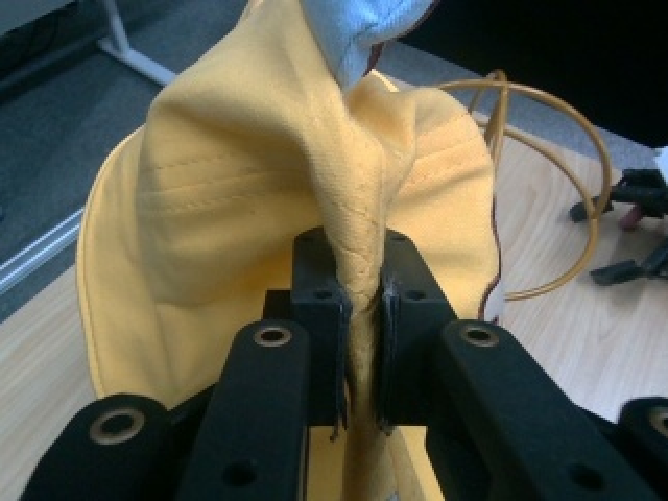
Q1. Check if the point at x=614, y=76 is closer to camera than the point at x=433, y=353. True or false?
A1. False

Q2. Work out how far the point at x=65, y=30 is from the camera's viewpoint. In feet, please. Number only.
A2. 6.0

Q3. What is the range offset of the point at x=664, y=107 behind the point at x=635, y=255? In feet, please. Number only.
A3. 2.4

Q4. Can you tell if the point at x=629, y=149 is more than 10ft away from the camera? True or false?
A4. False

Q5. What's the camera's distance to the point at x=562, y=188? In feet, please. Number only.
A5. 1.8

